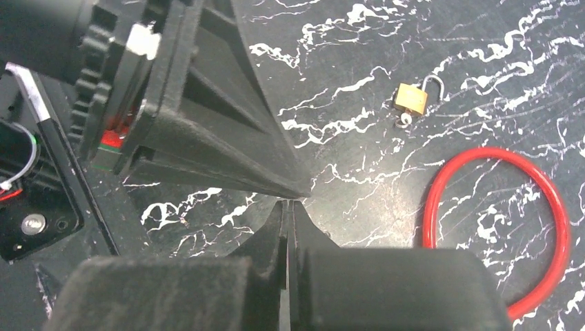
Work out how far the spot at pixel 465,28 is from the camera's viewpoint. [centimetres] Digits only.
41.5
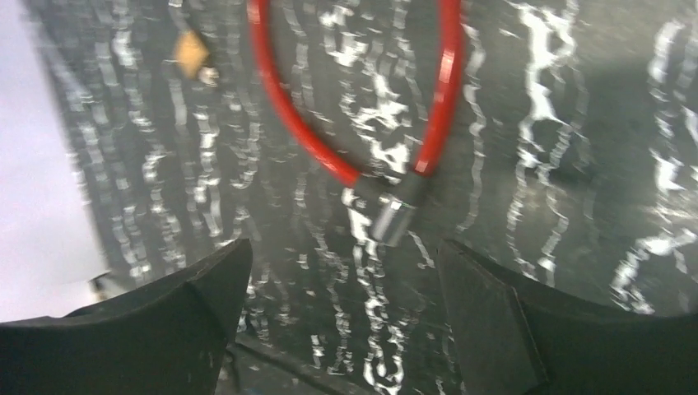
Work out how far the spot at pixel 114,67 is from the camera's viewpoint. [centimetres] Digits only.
44.2
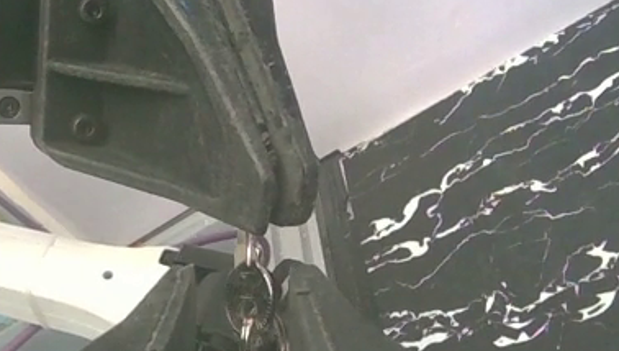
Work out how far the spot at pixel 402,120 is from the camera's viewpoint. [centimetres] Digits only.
68.7
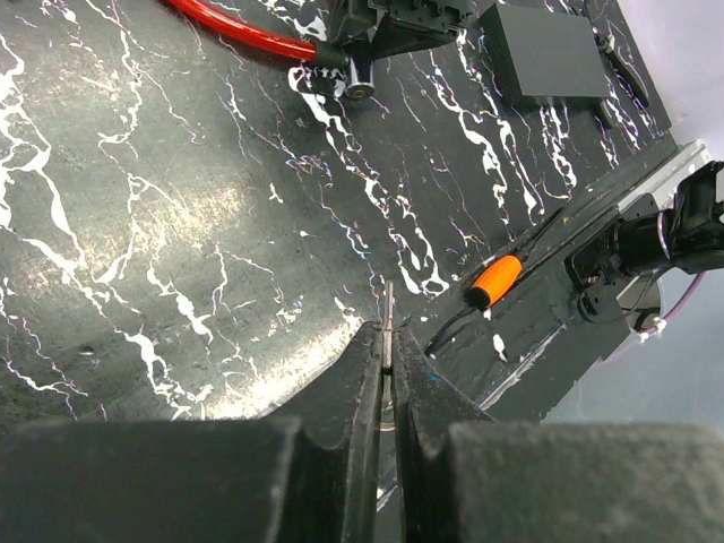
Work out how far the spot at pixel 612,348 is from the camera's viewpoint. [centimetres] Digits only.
51.3
